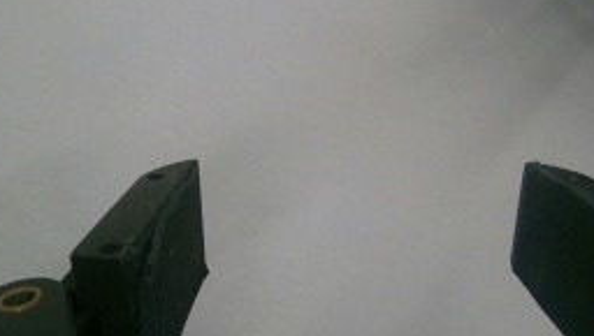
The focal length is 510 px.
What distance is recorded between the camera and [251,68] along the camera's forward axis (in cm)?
19.8

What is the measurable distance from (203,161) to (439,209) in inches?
3.86

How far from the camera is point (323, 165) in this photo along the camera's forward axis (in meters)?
0.19

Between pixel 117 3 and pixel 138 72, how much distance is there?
0.03 m

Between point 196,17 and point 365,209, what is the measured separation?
9.9 cm

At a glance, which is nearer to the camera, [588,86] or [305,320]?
[305,320]

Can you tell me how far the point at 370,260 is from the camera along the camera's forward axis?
0.18 meters

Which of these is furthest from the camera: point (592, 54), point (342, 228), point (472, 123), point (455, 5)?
point (592, 54)

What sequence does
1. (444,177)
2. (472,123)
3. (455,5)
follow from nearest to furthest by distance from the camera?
1. (444,177)
2. (472,123)
3. (455,5)

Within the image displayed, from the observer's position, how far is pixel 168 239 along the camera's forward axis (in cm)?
8.3

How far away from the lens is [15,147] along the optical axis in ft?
0.50

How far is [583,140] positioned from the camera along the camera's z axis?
0.27m

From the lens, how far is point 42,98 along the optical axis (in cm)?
16.1

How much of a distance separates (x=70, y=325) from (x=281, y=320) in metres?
0.10

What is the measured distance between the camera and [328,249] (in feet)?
0.58

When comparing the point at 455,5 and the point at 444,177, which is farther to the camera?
the point at 455,5

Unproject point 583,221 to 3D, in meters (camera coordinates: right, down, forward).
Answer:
(0.049, 0.009, 0.085)

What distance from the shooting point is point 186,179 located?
0.314ft

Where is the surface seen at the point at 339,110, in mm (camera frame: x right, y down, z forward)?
(18, -23, 207)

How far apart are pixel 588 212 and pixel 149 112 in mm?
136

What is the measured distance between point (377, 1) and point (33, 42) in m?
0.15

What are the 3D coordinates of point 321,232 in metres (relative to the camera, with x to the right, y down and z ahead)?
(0.009, 0.023, 0.179)

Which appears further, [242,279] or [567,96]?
[567,96]
